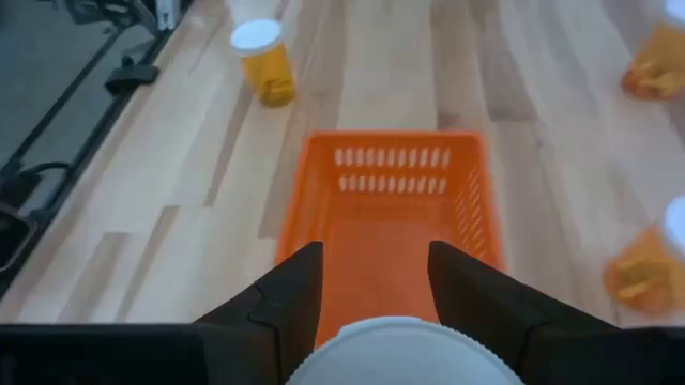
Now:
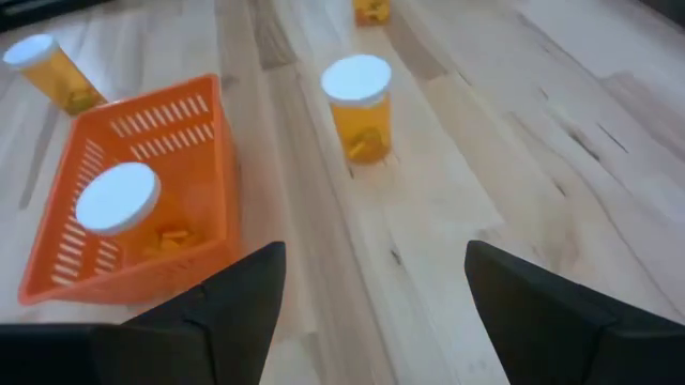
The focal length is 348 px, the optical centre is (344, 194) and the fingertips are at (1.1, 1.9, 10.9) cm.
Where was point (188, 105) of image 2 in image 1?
[430, 154]
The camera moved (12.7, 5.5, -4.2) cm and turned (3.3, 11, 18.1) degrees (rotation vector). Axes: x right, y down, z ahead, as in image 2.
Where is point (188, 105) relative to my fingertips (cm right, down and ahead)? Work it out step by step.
Match in image 1: (430, 154)
Lens distortion: small
With the camera's turn undone = (430, 154) rotated by (-3.3, -11, -18.1) degrees = (349, 161)
Disparity in x = 349 - 188 = 161 px
Pixels from centre = 349 - 344 = 5 px
Depth = (focal length * move right - pixels from centre * move ahead) / disparity = (348 * 12.7 - 5 * (-4.2)) / 161 = (4419.6 - (-21)) / 161 = 4440.6 / 161 = 27.6 cm
Right of the camera = (x - centre x) * depth / focal length = (188 - 344) * 27.6 / 348 = -12.4 cm
Down from the camera = (y - centre y) * depth / focal length = (105 - 194) * 27.6 / 348 = -7.1 cm
Offset = (right, down, depth) - fingertips = (-12.4, -7.1, 27.6) - (1.1, 1.9, 10.9) = (-13.5, -9.0, 16.7) cm
Between the fingers? no
